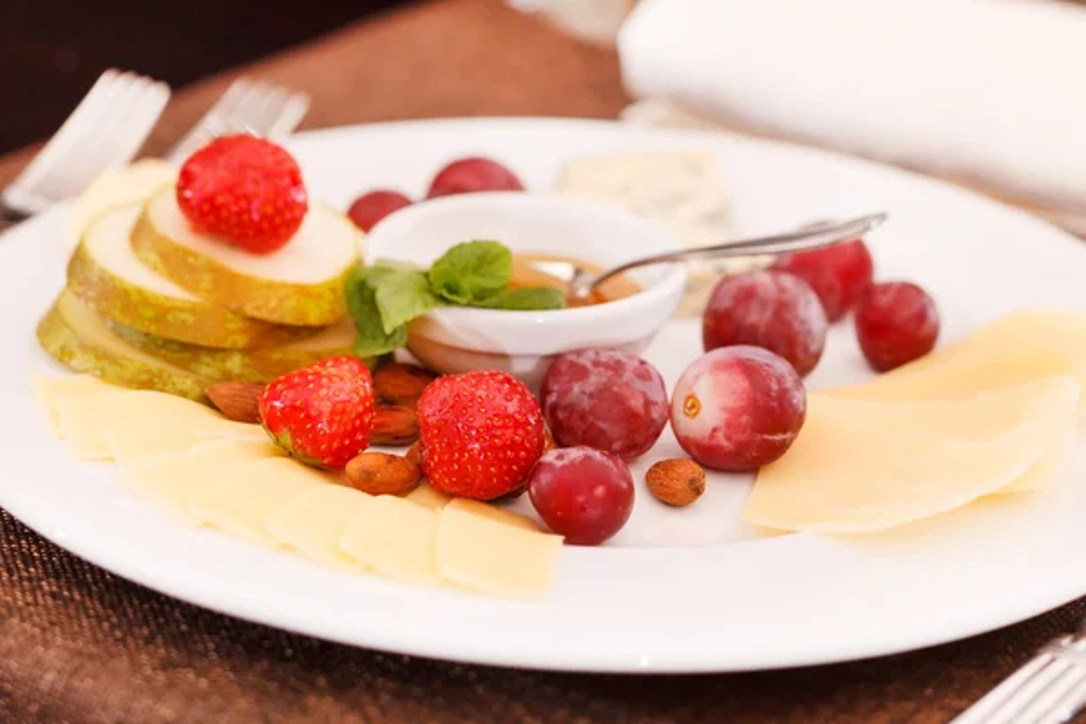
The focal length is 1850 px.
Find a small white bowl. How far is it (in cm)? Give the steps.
Pixel: (531, 236)
Edges: (368, 261), (683, 286)
Size in pixels = √((683 − 368)² + (286 − 261)²) = 316 px
Physical size ≈ 7.2 cm
Depth = focal length × physical size ÷ size in pixels = 1850 × 7.2 ÷ 316 = 42.2 cm
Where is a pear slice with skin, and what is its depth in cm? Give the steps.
Pixel: (247, 357)
Edges: (118, 335), (370, 361)
Size in pixels = √((370 − 118)² + (361 − 335)²) = 253 px
Physical size ≈ 5.4 cm
Depth = focal length × physical size ÷ size in pixels = 1850 × 5.4 ÷ 253 = 39.5 cm
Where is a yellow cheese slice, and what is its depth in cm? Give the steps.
Pixel: (905, 458)
Edges: (746, 505), (1076, 415)
Size in pixels = √((1076 − 746)² + (505 − 415)²) = 342 px
Physical size ≈ 6.6 cm
Depth = focal length × physical size ÷ size in pixels = 1850 × 6.6 ÷ 342 = 35.7 cm
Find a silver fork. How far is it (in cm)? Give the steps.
Pixel: (245, 116)
Edges: (165, 156), (308, 96)
Size in pixels = √((308 − 165)² + (156 − 96)²) = 155 px
Physical size ≈ 4.4 cm
Depth = focal length × physical size ÷ size in pixels = 1850 × 4.4 ÷ 155 = 52.5 cm
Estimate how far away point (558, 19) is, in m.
0.652
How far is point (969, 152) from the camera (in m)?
0.511
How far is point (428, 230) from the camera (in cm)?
43.8
